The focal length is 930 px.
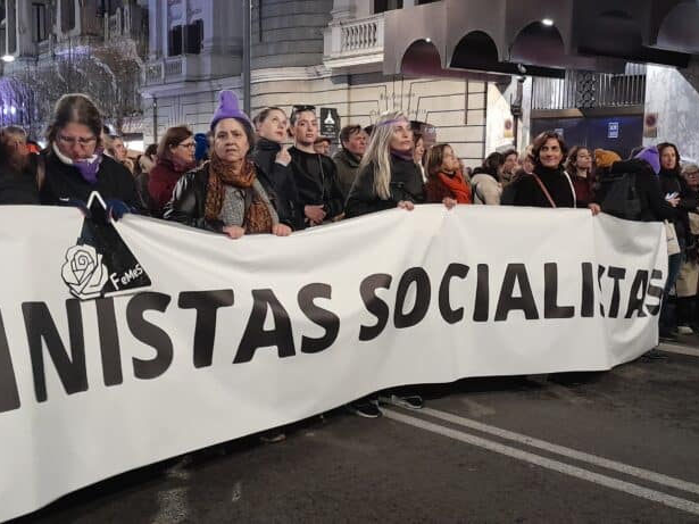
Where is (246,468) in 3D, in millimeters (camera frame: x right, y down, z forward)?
(-526, 1053, 4745)

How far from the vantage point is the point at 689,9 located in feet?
43.1

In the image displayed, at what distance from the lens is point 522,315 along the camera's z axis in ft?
20.4

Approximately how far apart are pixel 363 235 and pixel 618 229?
7.50 feet

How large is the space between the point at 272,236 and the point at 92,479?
61.3 inches

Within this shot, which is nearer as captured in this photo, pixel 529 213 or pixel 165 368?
pixel 165 368

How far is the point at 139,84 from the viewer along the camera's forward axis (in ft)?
125

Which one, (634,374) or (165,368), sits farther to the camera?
(634,374)

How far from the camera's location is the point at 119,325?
13.9ft

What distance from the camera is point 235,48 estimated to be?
104 ft

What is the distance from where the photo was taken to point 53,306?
397 cm

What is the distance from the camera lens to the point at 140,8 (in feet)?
134

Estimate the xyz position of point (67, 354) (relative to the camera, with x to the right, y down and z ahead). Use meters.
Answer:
(-1.21, 0.39, 4.02)

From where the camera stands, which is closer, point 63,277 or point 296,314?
point 63,277

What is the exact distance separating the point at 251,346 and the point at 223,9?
93.8 ft

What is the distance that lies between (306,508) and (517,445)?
4.84 feet

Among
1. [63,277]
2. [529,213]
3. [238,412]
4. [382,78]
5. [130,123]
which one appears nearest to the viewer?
[63,277]

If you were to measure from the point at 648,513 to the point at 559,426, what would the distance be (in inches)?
54.6

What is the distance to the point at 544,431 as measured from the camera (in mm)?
5398

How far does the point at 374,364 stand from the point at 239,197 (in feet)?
4.25

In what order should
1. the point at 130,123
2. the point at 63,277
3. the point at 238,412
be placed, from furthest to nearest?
the point at 130,123 > the point at 238,412 > the point at 63,277

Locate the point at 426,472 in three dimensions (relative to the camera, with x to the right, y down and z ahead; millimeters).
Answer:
(390, 1060, 4674)

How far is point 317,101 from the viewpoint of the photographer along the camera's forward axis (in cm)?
2701
